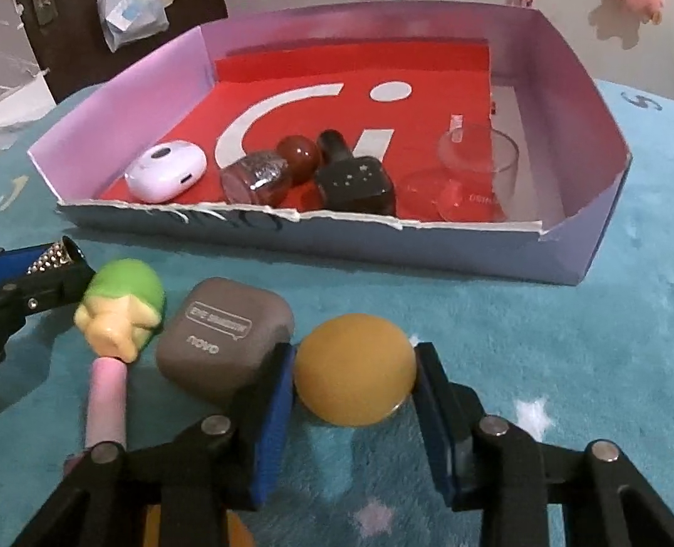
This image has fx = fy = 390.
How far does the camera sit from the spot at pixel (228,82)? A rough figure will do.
Somewhere near 332mm.
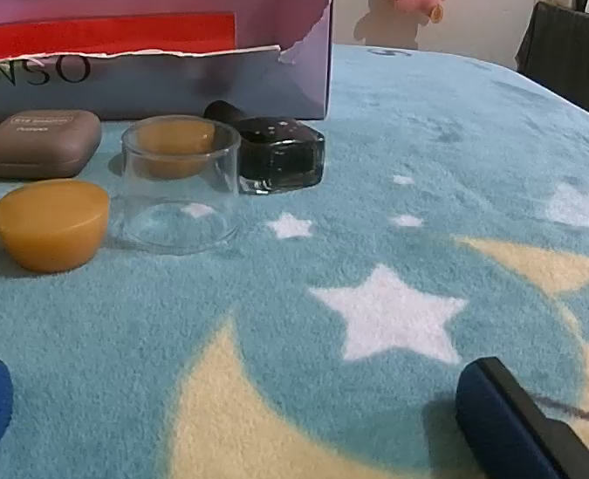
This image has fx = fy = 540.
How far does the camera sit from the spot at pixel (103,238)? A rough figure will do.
Somewhere near 167mm.
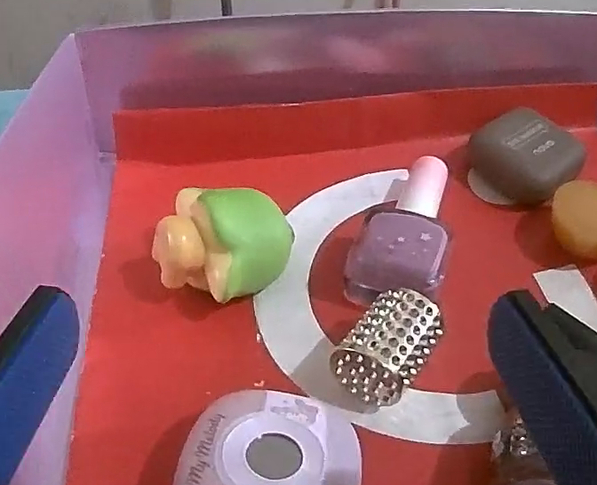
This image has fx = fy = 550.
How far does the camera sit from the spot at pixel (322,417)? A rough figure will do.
Somewhere near 141mm.
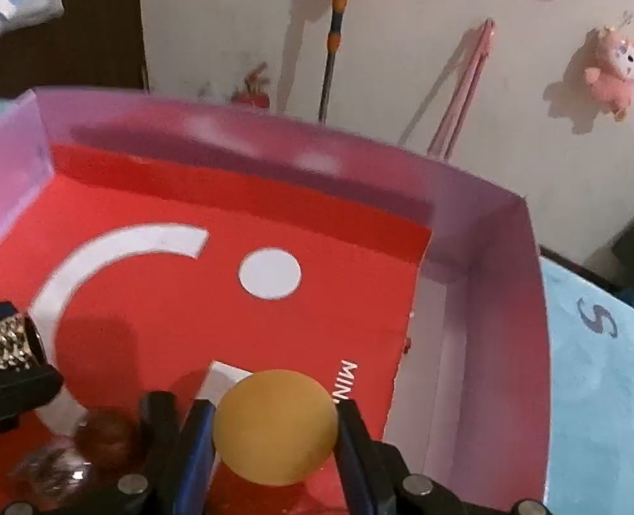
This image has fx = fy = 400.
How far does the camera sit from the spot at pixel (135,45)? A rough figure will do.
Somewhere near 1129mm.
